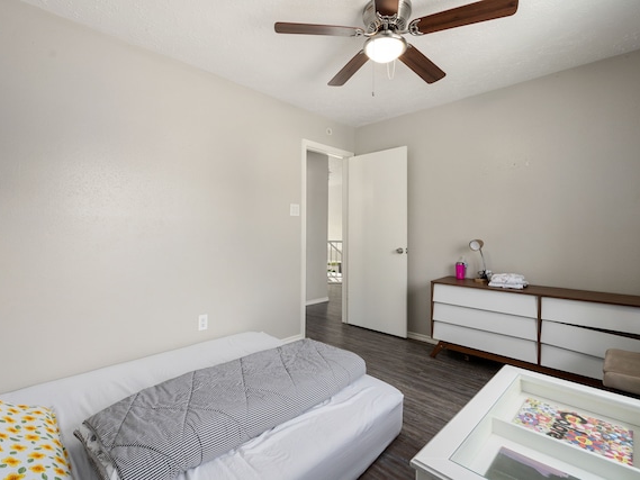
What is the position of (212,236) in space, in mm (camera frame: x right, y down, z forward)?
(-931, -30, 2543)

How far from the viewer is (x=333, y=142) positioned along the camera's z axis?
368 centimetres

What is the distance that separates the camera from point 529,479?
985 millimetres

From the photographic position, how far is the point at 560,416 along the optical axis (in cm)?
131

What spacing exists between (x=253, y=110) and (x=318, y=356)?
227cm

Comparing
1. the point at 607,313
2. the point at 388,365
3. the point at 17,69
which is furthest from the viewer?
the point at 388,365

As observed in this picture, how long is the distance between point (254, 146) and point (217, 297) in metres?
1.43

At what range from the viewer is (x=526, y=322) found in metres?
2.44

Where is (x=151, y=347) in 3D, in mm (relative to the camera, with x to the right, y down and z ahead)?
(-1271, 809, 2211)

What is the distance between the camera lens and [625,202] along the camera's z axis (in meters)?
2.36

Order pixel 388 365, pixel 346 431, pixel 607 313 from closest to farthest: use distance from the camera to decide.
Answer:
1. pixel 346 431
2. pixel 607 313
3. pixel 388 365

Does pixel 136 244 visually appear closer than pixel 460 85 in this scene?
Yes

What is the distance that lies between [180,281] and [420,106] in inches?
116

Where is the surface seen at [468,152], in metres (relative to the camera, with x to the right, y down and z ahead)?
(1.49, -0.88, 3.10)

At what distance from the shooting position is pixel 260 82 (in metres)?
2.70

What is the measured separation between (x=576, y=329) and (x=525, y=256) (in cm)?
74

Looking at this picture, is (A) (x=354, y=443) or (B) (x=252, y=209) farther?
(B) (x=252, y=209)

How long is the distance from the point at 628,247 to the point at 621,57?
1433 mm

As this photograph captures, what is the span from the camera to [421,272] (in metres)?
3.44

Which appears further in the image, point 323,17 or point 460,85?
point 460,85

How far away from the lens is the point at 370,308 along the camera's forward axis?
3.69 metres

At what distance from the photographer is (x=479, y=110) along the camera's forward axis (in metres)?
3.01

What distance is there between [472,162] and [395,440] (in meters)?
2.58
